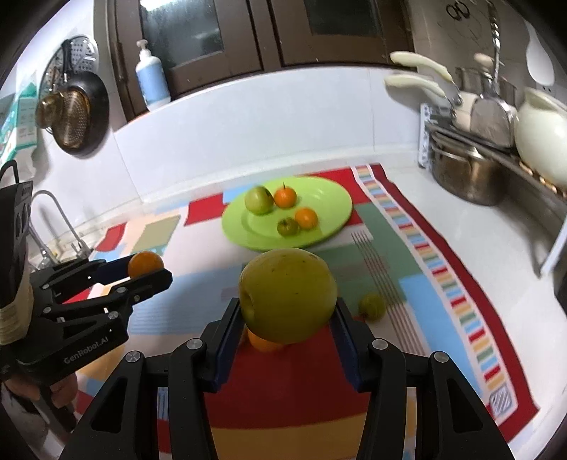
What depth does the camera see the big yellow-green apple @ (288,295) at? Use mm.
91 millimeters

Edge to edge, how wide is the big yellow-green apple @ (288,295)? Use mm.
47 millimeters

